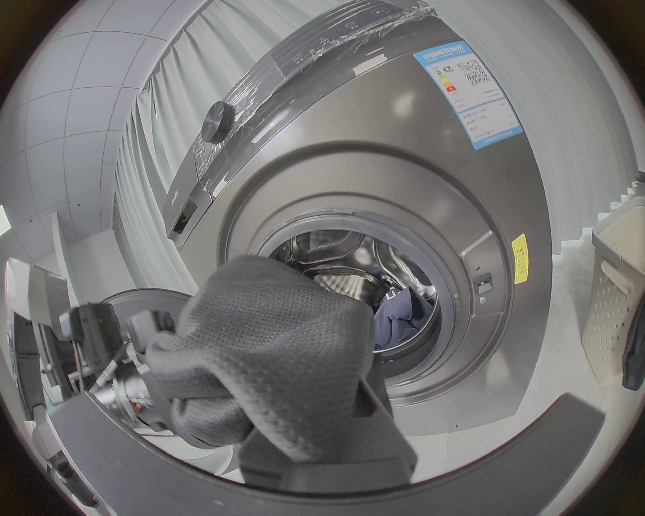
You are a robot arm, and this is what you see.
Pixel (332,241) is further than pixel (234,246) by how much? -> About 25 cm
is pixel (367,129) closer than 23 cm to the camera
Return a boolean. -> True
pixel (452,287) further from lens than pixel (349,97)
Return a boolean. -> True
I need to know: is pixel (224,149) nearer the camera than pixel (434,164) is? Return a boolean. -> False
